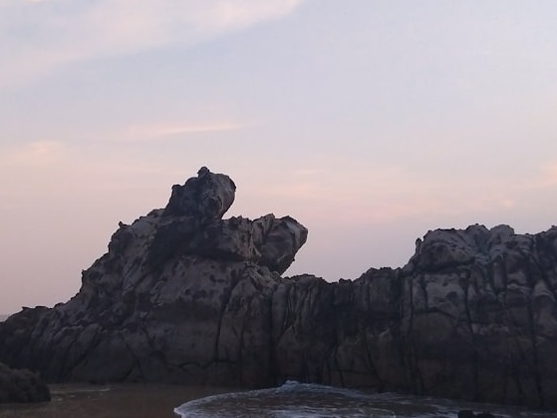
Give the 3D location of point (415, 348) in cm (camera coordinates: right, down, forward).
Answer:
(548, 567, 2924)

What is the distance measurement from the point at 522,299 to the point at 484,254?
3684 millimetres

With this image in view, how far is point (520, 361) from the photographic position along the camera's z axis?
89.5 feet

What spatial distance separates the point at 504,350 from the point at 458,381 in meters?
2.15

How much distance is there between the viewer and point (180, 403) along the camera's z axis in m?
26.8

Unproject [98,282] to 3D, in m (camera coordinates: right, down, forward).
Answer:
(-10.16, 4.17, 38.75)

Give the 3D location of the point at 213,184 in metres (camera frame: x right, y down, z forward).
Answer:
(-3.70, -1.38, 39.22)

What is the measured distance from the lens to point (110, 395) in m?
28.8

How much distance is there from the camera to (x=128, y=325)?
1396 inches

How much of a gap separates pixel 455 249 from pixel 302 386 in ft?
29.6

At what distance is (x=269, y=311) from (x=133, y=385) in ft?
23.8

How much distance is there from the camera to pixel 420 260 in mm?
31776

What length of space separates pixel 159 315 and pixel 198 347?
2.82 m

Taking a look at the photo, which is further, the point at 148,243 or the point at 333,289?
the point at 148,243

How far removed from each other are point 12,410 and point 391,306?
1579cm

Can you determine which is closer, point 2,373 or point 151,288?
point 2,373

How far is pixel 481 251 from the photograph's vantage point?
32.1 m

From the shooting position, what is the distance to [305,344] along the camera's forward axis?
32.1 meters

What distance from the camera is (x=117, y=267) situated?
39471mm

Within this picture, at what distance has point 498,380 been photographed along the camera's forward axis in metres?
27.5

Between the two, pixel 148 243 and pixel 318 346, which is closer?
pixel 318 346
